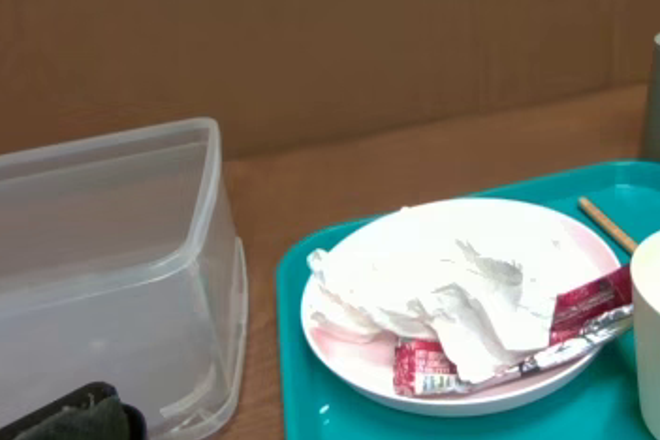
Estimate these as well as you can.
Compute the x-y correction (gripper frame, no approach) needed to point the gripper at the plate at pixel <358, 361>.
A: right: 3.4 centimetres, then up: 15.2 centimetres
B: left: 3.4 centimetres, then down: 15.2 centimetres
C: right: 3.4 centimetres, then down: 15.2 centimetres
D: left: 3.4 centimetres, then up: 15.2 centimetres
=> B
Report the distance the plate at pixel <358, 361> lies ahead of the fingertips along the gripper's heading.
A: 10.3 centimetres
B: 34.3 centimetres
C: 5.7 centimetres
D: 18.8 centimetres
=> D
